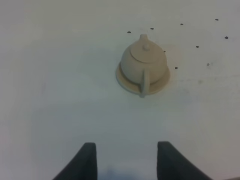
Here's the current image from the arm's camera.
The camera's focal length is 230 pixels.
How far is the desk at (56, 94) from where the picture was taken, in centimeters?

approximately 43.4 cm

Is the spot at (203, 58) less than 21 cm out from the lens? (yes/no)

no

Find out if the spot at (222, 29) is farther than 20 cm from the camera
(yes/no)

yes

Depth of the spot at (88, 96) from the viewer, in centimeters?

approximately 42.9 cm

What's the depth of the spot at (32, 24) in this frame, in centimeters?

approximately 55.2 cm

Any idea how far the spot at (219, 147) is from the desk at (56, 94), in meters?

approximately 0.299 m

